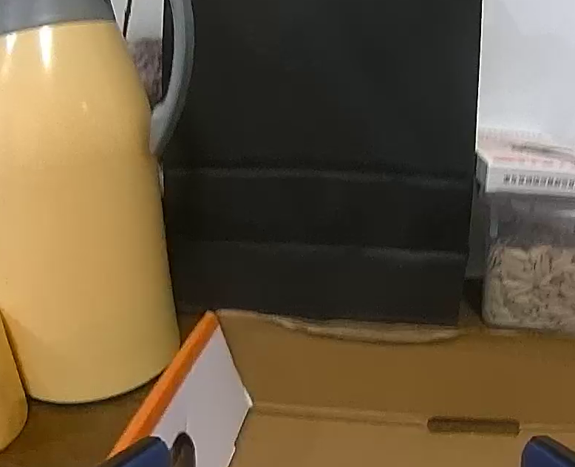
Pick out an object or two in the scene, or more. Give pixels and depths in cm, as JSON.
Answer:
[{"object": "black paper bag", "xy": [321, 128], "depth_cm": 43.0}, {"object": "seed jar", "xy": [543, 269], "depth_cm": 41.2}, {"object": "yellow thermos", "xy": [70, 195], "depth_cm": 32.1}]

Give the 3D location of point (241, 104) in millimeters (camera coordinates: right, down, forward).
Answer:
(-38, -104, 438)

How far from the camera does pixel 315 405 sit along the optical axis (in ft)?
1.10

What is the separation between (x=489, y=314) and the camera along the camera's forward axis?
1.456 ft

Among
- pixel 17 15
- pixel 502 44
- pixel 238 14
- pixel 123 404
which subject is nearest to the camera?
pixel 17 15

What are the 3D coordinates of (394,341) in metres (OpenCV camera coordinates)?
(0.061, 0.062, 0.310)

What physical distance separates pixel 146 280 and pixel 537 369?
0.26m

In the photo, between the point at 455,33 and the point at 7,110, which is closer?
the point at 7,110

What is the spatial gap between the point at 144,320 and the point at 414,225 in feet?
0.72

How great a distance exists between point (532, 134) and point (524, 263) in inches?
6.33

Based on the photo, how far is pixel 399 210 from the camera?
0.43 meters

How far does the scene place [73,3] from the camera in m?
0.31

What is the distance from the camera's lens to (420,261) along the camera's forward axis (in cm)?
44.0

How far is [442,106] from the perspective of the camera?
401mm

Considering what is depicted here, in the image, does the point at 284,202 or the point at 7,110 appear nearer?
the point at 7,110

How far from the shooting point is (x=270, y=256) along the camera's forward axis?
46.6 cm

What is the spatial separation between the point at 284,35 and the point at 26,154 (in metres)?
0.21

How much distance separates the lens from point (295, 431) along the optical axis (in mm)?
321
